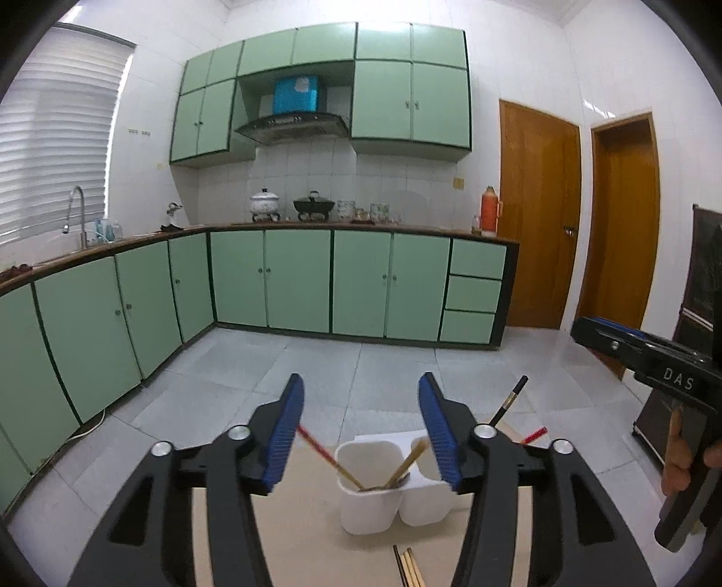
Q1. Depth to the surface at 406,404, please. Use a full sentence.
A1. The surface at 406,404 appears at a camera distance of 1.28 meters.

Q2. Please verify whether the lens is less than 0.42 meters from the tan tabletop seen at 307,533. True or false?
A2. true

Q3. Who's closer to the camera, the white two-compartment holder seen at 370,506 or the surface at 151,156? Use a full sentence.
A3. From the camera's viewpoint, the closer of the white two-compartment holder seen at 370,506 and the surface at 151,156 is the white two-compartment holder seen at 370,506.

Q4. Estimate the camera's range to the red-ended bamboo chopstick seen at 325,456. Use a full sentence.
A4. The camera is separated from the red-ended bamboo chopstick seen at 325,456 by 0.22 meters.

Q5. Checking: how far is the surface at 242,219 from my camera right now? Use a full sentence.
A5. The estimated depth of the surface at 242,219 from the camera is 2.20 meters.

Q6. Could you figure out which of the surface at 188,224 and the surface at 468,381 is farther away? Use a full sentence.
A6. Out of the surface at 188,224 and the surface at 468,381, the one further from the camera is the surface at 188,224.

